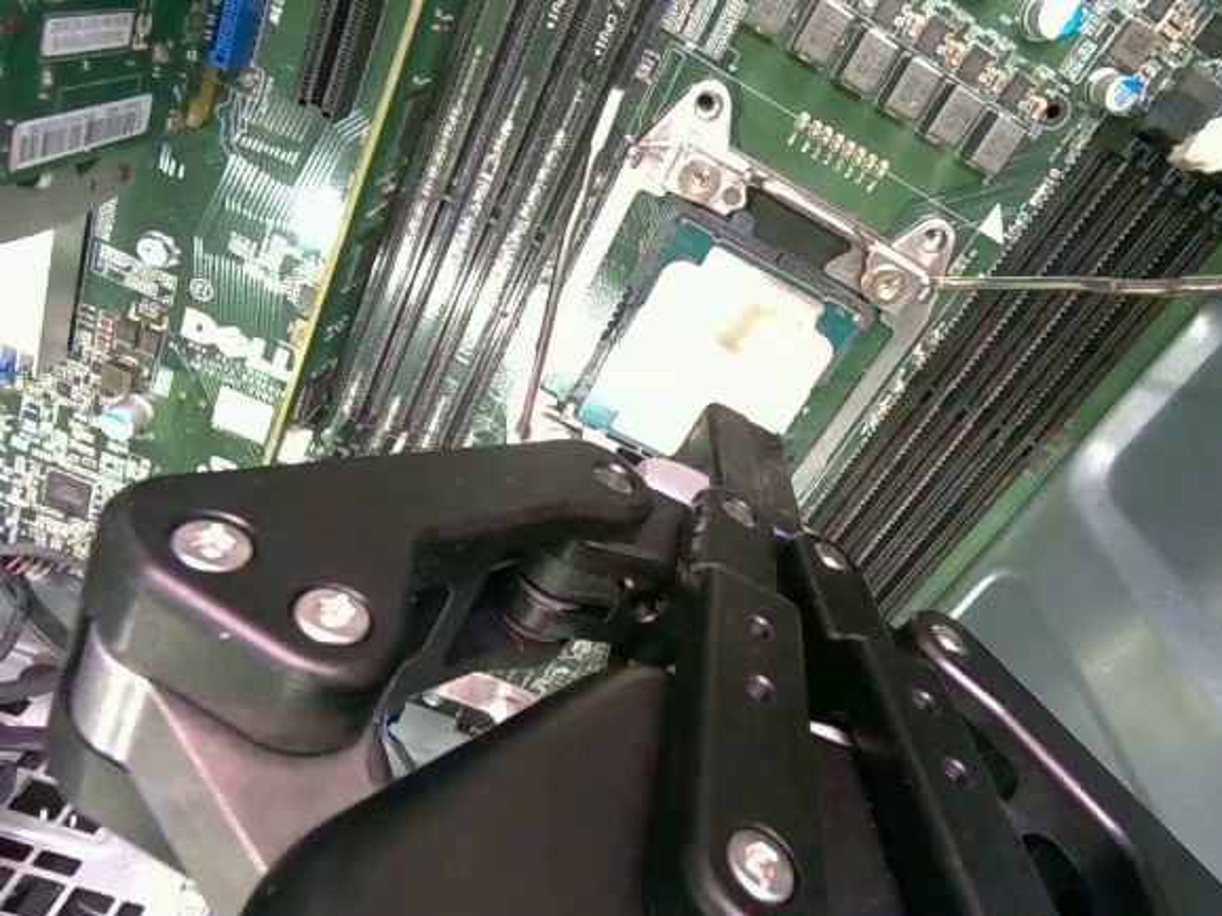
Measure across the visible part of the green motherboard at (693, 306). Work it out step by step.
Actual span: about 26.0 cm
Edge pixels: (45, 306), (1195, 306)
Span in pixels = 1195 - 45 = 1150 px
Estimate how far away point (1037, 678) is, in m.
0.192
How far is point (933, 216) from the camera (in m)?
0.179
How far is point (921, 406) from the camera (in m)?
0.198
